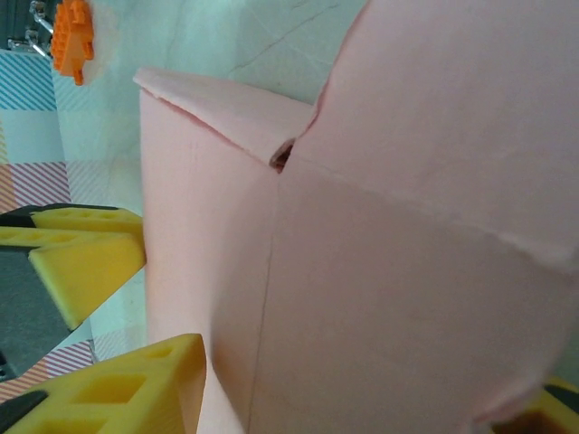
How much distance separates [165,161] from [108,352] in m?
0.51

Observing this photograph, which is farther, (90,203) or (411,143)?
(90,203)

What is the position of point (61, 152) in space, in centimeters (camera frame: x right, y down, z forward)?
(-39.6, -11.6, 62.2)

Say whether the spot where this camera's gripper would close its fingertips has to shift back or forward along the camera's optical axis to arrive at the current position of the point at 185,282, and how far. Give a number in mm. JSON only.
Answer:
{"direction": "forward", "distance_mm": 28}

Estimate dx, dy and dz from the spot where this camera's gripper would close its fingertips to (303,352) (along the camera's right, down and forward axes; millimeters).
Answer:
(2, -9, -24)

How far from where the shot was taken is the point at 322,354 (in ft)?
0.21

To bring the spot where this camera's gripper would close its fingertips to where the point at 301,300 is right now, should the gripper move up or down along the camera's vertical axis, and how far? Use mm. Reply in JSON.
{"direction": "up", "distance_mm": 19}

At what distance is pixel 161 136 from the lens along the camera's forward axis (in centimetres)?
12.6

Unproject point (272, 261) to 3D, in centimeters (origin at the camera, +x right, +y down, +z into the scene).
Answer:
(-0.3, 0.9, 7.4)

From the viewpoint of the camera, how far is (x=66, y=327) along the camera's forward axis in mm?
137

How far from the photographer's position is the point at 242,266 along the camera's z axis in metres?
0.09

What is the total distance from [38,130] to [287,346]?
0.69m

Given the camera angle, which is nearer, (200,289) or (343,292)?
(343,292)

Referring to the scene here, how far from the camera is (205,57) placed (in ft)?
0.56

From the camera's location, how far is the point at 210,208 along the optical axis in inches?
3.82

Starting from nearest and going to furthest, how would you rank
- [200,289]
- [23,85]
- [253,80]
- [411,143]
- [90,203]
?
1. [411,143]
2. [200,289]
3. [253,80]
4. [90,203]
5. [23,85]

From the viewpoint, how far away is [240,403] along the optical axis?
0.300 ft

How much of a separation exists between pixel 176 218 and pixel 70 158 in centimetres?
51.6

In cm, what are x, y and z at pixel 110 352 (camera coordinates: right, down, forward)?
(-25.3, 19.5, 51.2)

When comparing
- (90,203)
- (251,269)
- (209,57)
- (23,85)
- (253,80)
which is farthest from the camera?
(23,85)

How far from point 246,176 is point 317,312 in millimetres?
33

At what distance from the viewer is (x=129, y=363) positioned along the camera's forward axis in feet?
0.24

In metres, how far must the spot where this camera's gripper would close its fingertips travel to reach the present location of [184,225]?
0.05

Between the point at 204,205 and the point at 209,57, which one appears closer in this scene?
the point at 204,205

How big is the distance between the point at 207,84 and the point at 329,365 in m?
0.09

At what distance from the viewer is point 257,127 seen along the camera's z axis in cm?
7.6
